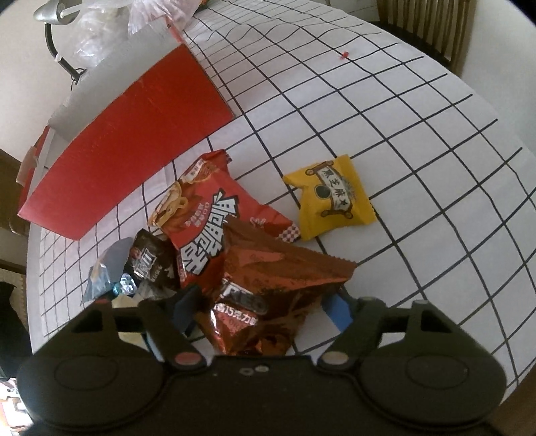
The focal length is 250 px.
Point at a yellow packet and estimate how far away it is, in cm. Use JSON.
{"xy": [334, 200], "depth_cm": 15.7}
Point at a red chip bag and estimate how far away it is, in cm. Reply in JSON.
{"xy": [196, 205], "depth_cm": 18.5}
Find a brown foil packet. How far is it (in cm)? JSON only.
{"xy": [274, 282], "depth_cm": 11.3}
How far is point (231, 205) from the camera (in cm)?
17.6
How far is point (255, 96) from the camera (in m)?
0.250
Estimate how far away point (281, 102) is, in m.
0.233
